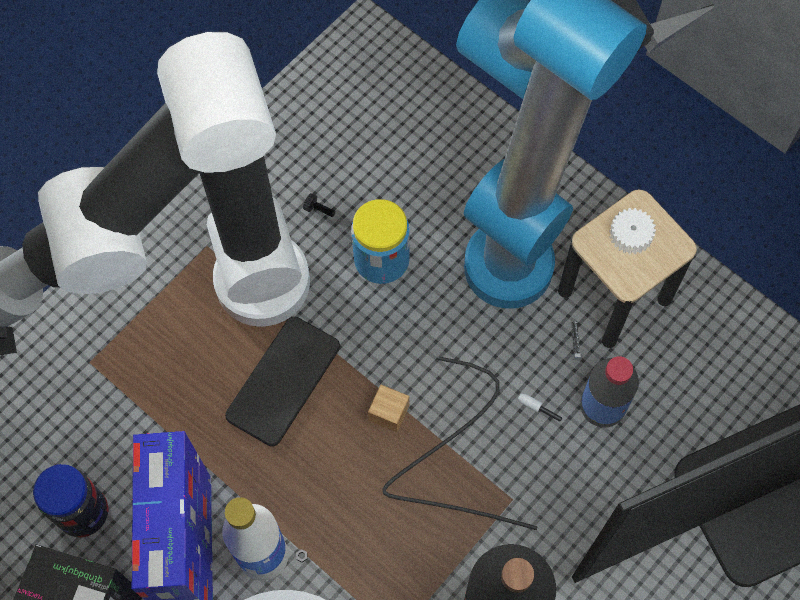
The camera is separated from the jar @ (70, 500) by 1.45 m.
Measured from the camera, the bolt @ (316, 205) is 1.70 m away.
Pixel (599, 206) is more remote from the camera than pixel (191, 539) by 0.32 m.
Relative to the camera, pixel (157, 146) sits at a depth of 1.25 m.
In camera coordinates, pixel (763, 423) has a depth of 1.59 m.
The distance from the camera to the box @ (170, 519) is 1.36 m.
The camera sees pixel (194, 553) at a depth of 1.41 m.
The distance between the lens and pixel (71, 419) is 1.61 m.
